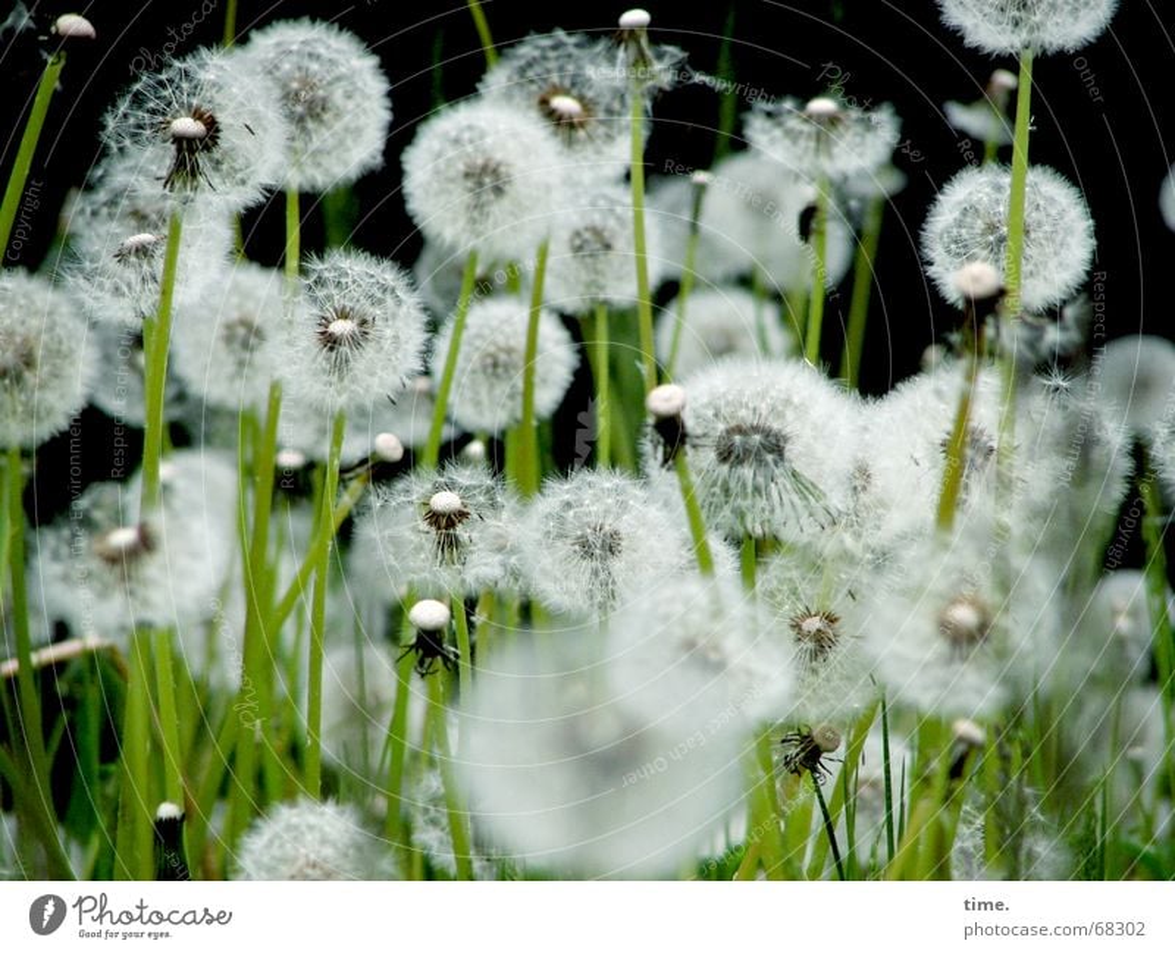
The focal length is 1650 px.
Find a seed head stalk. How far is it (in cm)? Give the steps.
Location: (641, 234)
Endpoints: (635, 81), (646, 392)
Size in pixels = √((646 − 635)² + (392 − 81)²) = 311 px
Actual size ≈ 7.7 cm
Depth = focal length × actual size ÷ size in pixels = 1650 × 7.7 ÷ 311 = 40.9 cm
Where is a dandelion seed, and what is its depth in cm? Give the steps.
Location: (201, 129)
Endpoints: (106, 116), (284, 141)
Size in pixels = √((284 − 106)² + (141 − 116)²) = 180 px
Actual size ≈ 4.3 cm
Depth = focal length × actual size ÷ size in pixels = 1650 × 4.3 ÷ 180 = 39.4 cm
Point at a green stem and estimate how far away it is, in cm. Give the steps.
Location: (322, 611)
Endpoints: (310, 796), (340, 411)
Size in pixels = √((340 − 310)² + (796 − 411)²) = 386 px
Actual size ≈ 9.3 cm
Depth = focal length × actual size ÷ size in pixels = 1650 × 9.3 ÷ 386 = 39.8 cm
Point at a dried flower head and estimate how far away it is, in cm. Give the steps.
Location: (767, 448)
Endpoints: (736, 360), (799, 539)
Size in pixels = √((799 − 736)² + (539 − 360)²) = 190 px
Actual size ≈ 4.5 cm
Depth = focal length × actual size ÷ size in pixels = 1650 × 4.5 ÷ 190 = 39.1 cm
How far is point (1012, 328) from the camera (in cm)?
40.8
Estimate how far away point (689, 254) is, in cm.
41.5
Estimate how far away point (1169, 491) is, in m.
0.42
